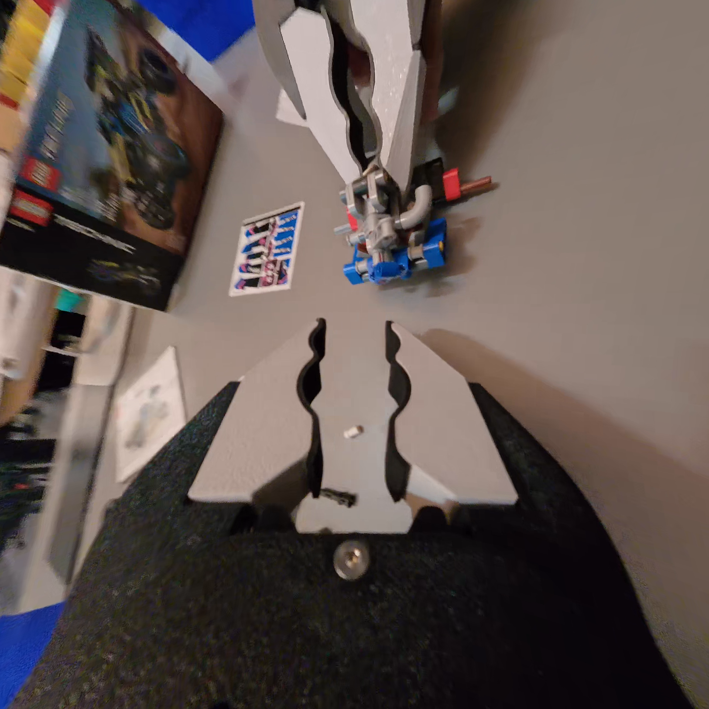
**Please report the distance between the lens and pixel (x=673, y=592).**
~10.6 cm.

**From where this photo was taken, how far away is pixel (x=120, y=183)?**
~29.6 cm.

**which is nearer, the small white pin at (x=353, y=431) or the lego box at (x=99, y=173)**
The small white pin.

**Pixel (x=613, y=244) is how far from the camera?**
~13.5 cm.

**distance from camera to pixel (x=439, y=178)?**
~17.2 cm.

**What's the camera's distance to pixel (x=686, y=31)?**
~13.5 cm.

